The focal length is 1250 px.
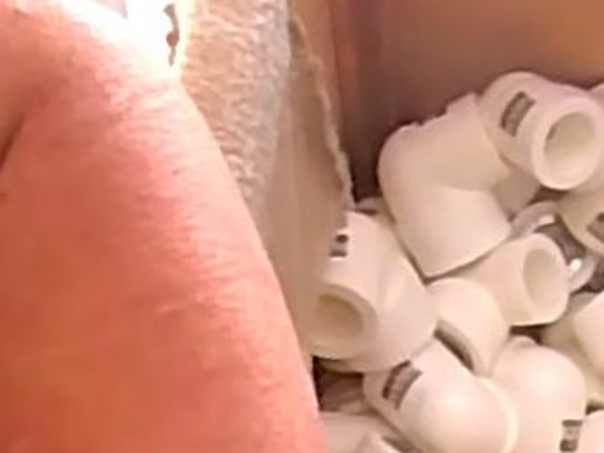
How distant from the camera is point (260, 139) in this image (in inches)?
12.71

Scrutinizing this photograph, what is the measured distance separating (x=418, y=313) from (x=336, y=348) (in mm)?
35

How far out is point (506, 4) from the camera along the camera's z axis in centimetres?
46.8

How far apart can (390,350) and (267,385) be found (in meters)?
0.193

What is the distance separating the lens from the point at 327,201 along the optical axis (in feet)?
1.275

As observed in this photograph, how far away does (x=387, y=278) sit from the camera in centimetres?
44.1

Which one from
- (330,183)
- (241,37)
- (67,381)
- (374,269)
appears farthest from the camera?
(374,269)

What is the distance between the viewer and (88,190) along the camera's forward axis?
0.816 ft

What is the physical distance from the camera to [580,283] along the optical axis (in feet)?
1.673

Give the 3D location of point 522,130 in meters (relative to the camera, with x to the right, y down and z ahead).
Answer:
(0.079, -0.035, 0.448)

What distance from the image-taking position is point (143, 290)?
0.797 feet

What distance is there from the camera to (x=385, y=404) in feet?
1.499

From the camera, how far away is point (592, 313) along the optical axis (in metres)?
0.480

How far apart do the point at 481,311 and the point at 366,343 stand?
70 mm

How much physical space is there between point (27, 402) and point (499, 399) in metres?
0.248

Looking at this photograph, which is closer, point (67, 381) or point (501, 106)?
point (67, 381)

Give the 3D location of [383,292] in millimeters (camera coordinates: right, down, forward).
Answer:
(29, 23, 439)

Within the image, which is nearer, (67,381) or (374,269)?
(67,381)

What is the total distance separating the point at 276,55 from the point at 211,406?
119 mm

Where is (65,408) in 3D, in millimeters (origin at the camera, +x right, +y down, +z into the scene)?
(-42, 33, 238)

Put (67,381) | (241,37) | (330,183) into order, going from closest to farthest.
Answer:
(67,381), (241,37), (330,183)

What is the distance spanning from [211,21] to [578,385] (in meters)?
0.224
